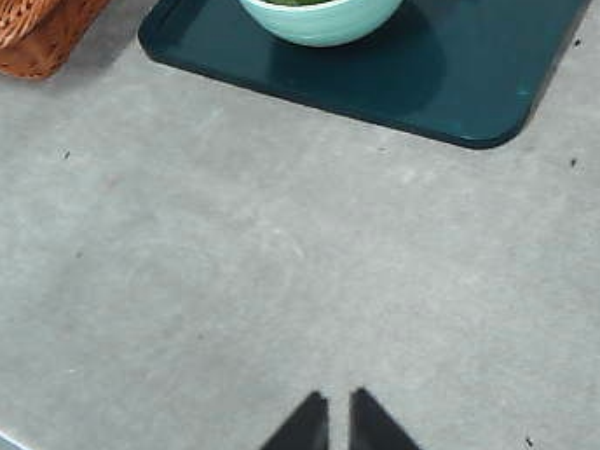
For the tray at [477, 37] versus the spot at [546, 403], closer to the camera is the spot at [546, 403].
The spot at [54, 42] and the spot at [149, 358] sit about 23.8 cm from each other.
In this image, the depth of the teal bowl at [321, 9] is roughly 42.4 cm.
